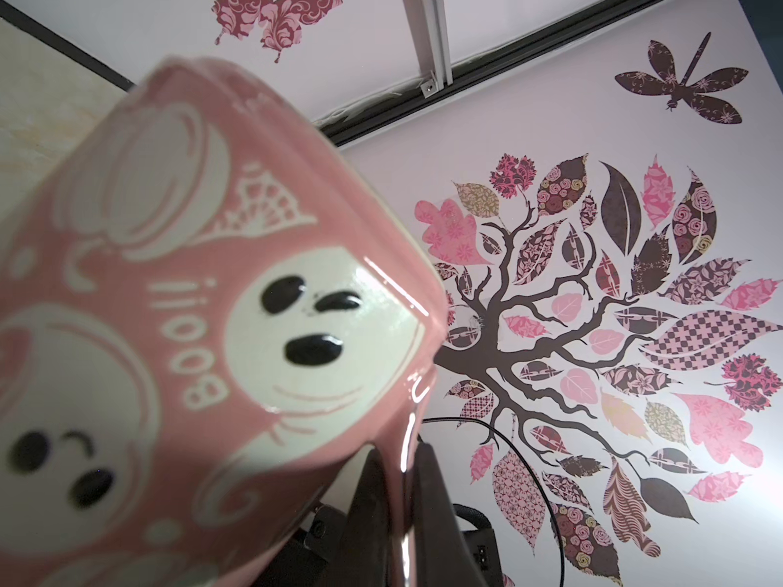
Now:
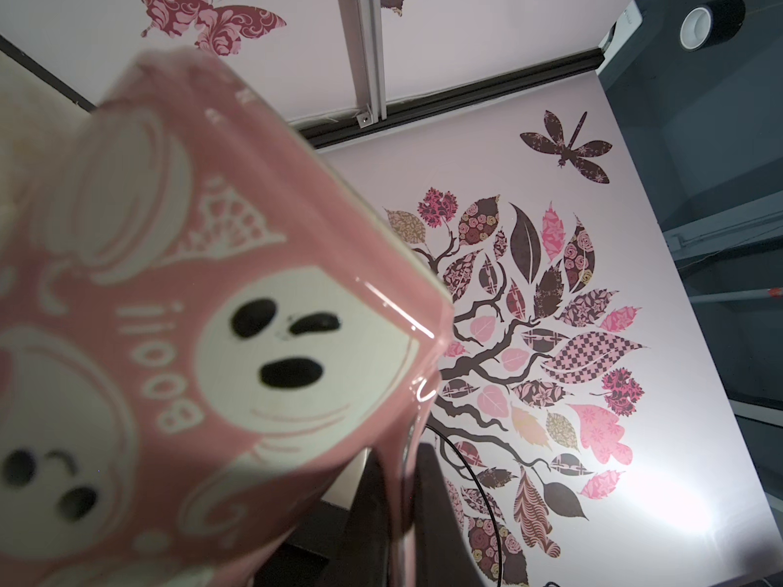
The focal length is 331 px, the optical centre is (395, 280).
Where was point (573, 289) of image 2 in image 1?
[685, 259]
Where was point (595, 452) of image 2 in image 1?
[709, 449]
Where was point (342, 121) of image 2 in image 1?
[406, 93]
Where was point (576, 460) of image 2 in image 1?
[683, 456]
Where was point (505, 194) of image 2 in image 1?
[595, 153]
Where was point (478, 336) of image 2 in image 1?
[561, 316]
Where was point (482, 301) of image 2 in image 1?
[565, 277]
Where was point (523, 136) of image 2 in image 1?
[619, 78]
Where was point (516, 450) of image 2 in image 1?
[607, 440]
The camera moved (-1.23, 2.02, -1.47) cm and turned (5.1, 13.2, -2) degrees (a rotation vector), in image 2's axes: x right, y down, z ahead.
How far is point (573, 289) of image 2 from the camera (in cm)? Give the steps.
Same point in image 1: (685, 259)
Lens distortion: small
With the camera's turn undone = (685, 259) rotated by (-5.1, -13.2, 2) degrees = (571, 297)
Disparity in y = 297 - 289 = 8 px, too small to triangulate
Estimated depth: about 70.7 cm
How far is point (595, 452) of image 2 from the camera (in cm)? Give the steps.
Same point in image 1: (709, 449)
Lens distortion: small, but non-square pixels can throw off triangulation
Estimated depth: about 66.1 cm
